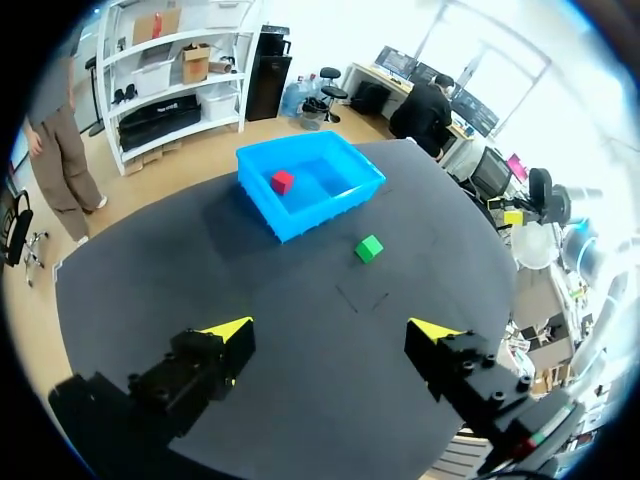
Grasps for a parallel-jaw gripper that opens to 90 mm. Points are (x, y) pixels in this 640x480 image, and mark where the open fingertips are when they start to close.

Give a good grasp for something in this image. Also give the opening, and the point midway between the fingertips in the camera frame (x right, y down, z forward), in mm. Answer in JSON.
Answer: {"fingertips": [[359, 237], [376, 264]], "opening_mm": 56, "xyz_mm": [66, 11, 356]}

